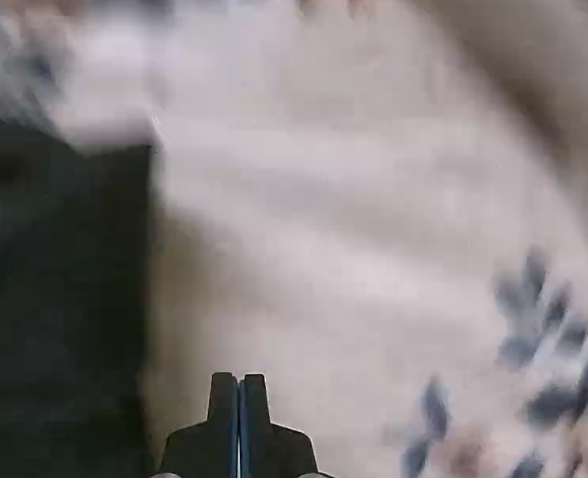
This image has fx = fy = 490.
The depth of the point at 274,408 is 140 millimetres.
The depth of the point at 253,120 is 169 millimetres.
The depth of the point at 396,390 is 153 millimetres.
The depth of the point at 230,141 is 164 millimetres.
The depth of the point at 390,184 is 175 millimetres.
The depth of the point at 122,59 is 163 millimetres.
The point at 165,230 lies at roughly 149 millimetres from the camera.
